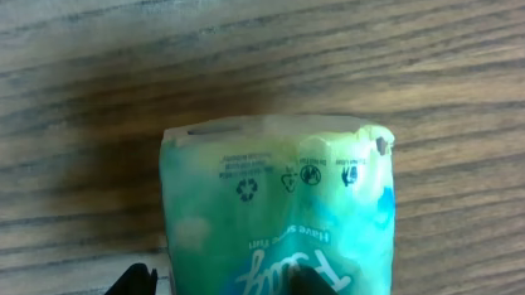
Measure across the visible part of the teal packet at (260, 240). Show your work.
Physical size: about 4.9 cm
Opposite edges: (169, 243), (393, 237)
Apparent size = sqrt((393 - 169)^2 + (243 - 237)^2) = 224 px
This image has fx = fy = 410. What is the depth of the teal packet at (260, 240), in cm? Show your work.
Depth = focal length * physical size / apparent size = 410 * 4.9 / 224 = 9.0 cm
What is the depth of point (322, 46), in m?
0.11
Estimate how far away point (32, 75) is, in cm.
9.7
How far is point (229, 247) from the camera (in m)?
0.08
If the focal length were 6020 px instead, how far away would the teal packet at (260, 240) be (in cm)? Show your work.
Depth = focal length * physical size / apparent size = 6020 * 4.9 / 224 = 131.7 cm
